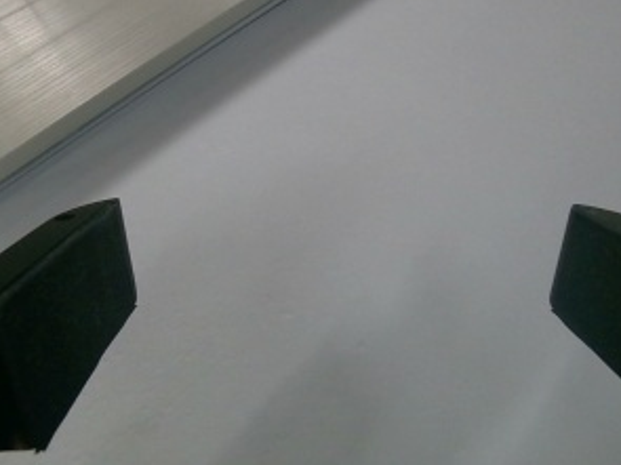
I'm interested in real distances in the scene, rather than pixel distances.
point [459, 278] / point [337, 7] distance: 7.3 in
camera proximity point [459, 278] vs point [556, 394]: Point [556, 394]
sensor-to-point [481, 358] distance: 5.8 in
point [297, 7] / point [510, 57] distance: 4.9 in
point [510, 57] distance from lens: 8.9 in
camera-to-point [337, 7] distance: 10.5 in
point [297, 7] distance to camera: 10.6 in
